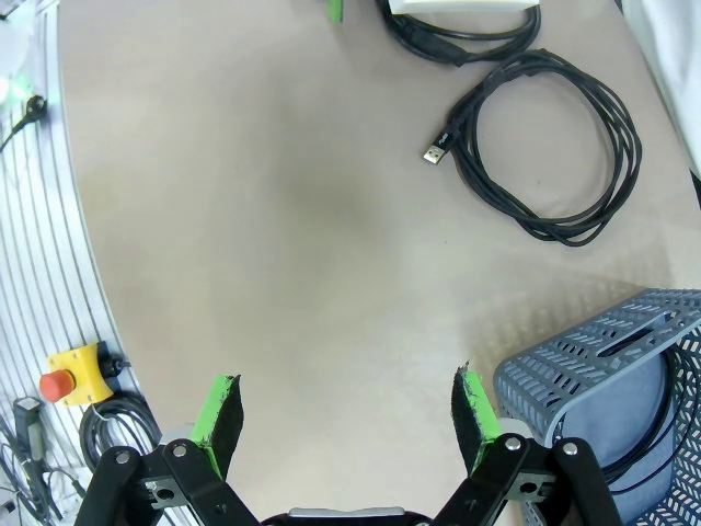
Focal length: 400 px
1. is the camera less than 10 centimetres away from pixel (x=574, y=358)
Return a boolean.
False
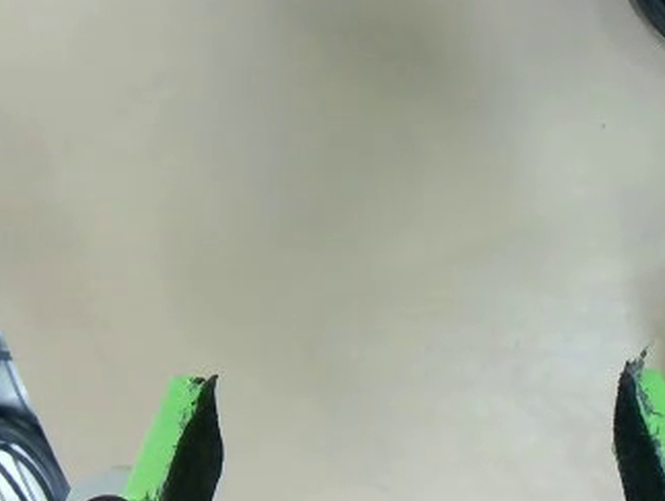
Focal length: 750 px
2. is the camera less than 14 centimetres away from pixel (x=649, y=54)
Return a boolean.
False
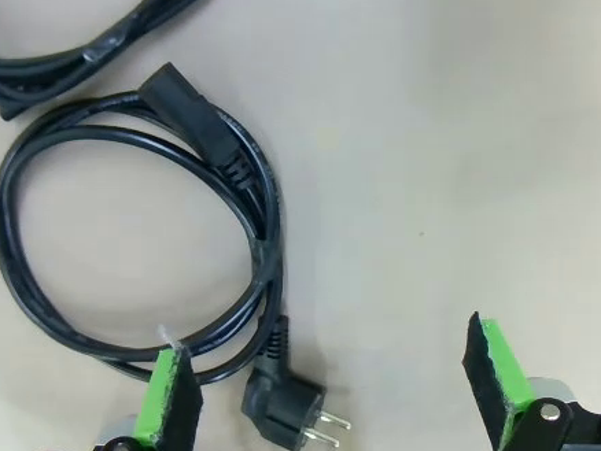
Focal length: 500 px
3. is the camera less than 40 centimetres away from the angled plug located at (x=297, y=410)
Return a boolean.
True
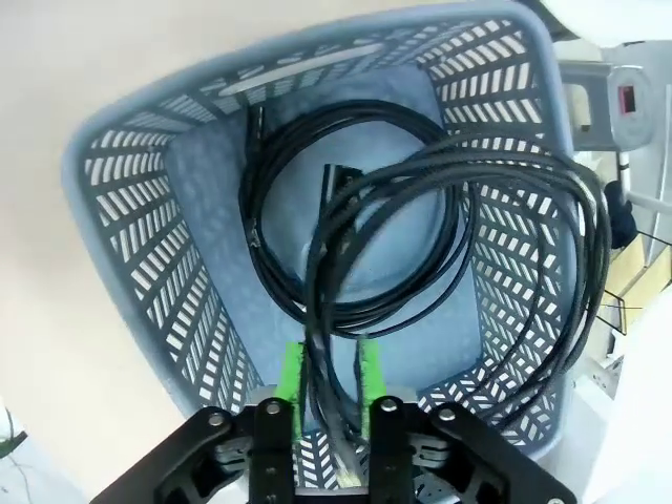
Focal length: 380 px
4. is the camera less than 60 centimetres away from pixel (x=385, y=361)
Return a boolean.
True
